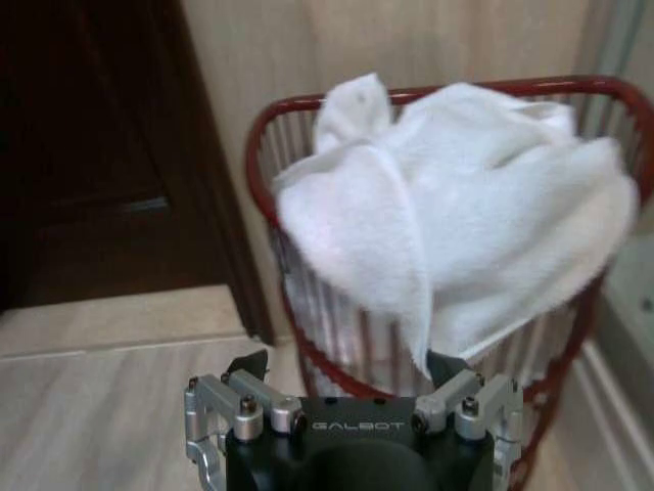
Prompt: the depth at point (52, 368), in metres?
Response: 0.739 metres

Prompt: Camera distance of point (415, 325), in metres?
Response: 0.236 metres

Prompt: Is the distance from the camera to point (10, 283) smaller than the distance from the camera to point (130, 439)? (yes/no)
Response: No

